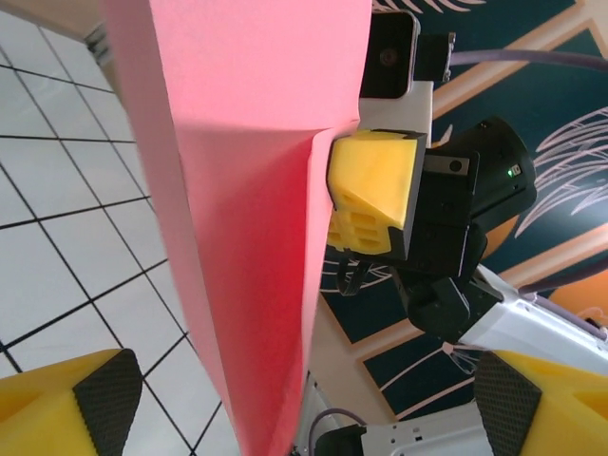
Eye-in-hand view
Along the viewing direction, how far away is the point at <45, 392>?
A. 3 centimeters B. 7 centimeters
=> B
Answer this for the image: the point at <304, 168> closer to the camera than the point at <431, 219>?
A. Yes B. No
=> A
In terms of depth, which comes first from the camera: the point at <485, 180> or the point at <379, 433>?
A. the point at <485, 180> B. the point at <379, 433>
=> A
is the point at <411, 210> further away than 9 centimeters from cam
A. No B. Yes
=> B
